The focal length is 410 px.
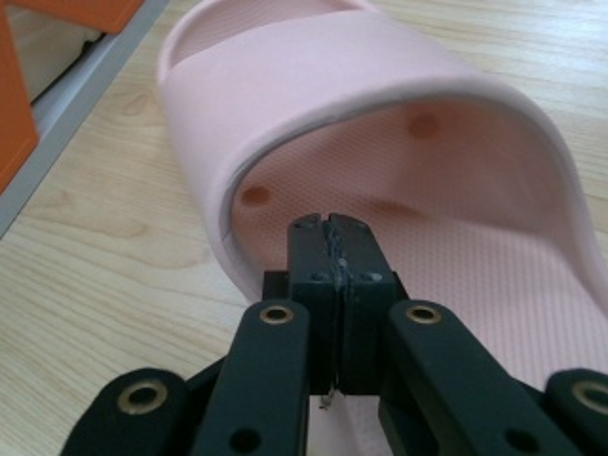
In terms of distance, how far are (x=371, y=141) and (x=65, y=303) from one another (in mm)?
143

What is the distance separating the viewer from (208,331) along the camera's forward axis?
153mm

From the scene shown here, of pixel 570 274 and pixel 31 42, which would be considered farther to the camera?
pixel 31 42

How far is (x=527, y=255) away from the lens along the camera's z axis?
13.2cm

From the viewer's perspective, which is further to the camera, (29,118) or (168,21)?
(168,21)

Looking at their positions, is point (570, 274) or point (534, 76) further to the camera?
point (534, 76)

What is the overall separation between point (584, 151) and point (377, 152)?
75 mm

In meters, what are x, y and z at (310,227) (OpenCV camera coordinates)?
(0.002, 0.000, 0.112)

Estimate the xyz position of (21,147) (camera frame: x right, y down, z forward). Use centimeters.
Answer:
(-13.2, -3.8, 18.8)

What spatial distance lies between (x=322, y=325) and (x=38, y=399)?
0.138m

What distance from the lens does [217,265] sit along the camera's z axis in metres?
0.164

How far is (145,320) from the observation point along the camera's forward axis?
0.160m

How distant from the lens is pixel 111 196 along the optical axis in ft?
0.621

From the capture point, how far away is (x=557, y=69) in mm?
171

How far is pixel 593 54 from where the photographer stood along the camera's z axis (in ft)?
0.559

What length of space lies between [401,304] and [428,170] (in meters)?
0.086

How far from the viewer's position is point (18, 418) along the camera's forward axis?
0.153 m

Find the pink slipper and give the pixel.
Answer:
[420,122]
